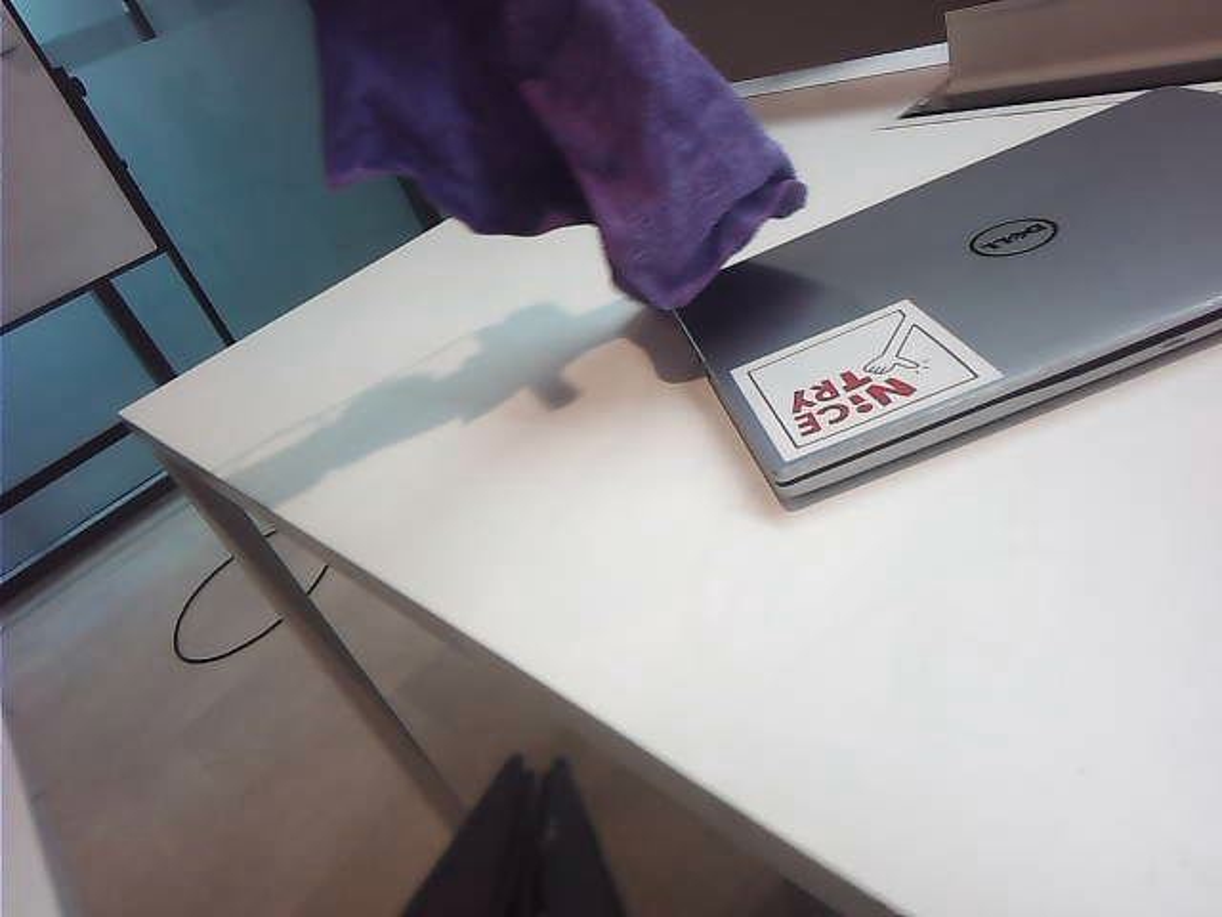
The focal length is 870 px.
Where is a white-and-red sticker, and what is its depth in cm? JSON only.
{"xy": [888, 363], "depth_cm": 38.3}
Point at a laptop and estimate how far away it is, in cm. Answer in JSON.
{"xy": [1058, 262], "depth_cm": 40.0}
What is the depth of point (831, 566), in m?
0.316
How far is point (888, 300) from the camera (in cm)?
42.9
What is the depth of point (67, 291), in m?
1.397
